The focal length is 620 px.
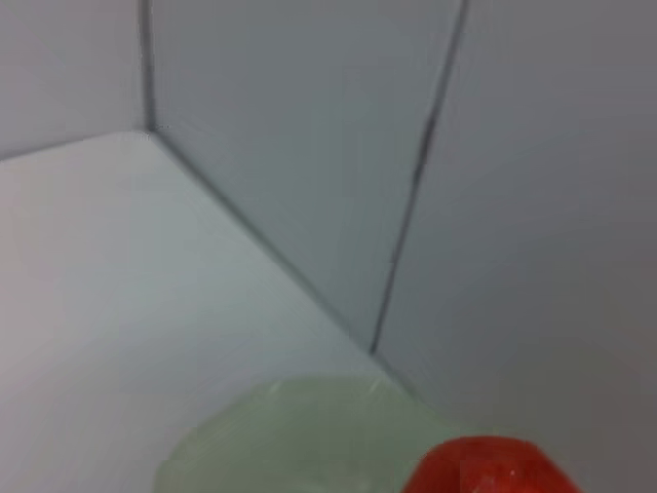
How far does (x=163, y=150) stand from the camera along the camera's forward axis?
688 millimetres

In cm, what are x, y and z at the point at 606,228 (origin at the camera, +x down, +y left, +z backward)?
(-0.9, -12.7, -29.3)

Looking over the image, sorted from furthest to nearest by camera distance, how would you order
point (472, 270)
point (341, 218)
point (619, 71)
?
point (341, 218) → point (472, 270) → point (619, 71)

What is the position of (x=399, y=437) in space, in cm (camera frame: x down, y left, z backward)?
(12.0, -4.1, -39.8)

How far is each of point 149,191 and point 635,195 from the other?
476 mm

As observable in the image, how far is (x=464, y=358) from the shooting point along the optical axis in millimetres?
404

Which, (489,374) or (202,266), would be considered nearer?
(489,374)

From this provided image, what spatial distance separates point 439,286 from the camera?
0.399 m

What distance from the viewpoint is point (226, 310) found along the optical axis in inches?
20.31

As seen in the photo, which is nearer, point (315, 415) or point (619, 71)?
point (619, 71)

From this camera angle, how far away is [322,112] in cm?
44.0

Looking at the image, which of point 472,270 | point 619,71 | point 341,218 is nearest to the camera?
point 619,71

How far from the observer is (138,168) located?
65.5 cm

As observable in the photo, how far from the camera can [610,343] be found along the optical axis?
0.312 meters

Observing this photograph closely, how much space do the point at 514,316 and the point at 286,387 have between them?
146mm

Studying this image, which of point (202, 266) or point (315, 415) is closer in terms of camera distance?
point (315, 415)

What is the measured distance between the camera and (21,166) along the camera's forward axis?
63.3 cm

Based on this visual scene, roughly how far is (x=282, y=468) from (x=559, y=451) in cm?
16.7

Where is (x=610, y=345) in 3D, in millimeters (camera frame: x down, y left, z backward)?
(49, -137, -313)

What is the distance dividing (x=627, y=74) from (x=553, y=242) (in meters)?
0.090

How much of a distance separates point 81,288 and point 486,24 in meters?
0.380

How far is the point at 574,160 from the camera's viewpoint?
0.294m

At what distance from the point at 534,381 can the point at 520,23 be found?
197 millimetres
